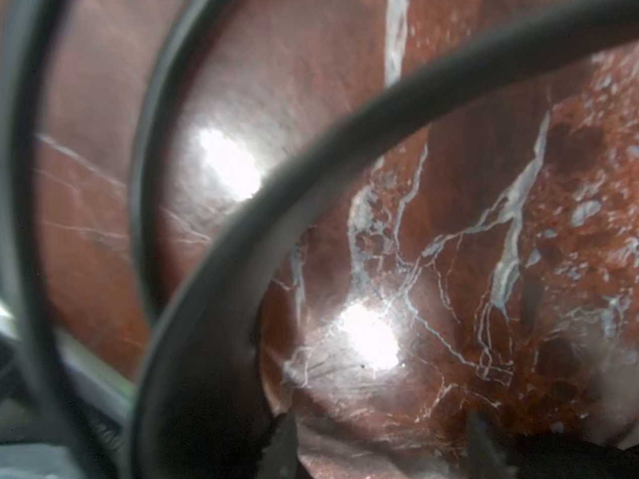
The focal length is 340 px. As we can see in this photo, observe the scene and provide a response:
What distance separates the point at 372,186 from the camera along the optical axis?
91 mm

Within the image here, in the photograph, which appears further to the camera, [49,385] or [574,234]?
[49,385]

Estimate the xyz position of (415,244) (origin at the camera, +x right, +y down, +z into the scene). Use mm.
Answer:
(29, 1, 95)

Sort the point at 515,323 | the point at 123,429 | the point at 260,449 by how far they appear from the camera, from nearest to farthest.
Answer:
1. the point at 260,449
2. the point at 515,323
3. the point at 123,429

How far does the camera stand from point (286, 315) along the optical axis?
0.109 meters

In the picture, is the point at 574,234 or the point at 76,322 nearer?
the point at 574,234

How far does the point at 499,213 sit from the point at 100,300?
4.69 inches

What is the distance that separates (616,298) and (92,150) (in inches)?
6.18

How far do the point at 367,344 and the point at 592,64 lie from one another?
0.097 meters

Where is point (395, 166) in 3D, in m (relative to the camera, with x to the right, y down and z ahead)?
(0.021, -0.018, 0.088)

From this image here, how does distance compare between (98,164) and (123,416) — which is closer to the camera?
(98,164)

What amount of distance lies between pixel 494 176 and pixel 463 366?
6.2cm

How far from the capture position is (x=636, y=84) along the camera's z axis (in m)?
0.073

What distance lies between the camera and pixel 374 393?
0.386 ft

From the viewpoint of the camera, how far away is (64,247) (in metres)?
0.107

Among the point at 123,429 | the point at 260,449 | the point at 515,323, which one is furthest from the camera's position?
the point at 123,429

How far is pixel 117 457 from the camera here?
12.1 centimetres

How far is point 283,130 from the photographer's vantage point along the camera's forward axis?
88 mm

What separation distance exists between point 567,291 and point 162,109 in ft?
0.410

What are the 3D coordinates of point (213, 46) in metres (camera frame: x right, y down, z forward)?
(-0.023, -0.041, 0.083)

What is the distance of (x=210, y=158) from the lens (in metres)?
0.093

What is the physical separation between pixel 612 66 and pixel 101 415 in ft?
0.581

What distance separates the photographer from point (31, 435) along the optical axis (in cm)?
11.0
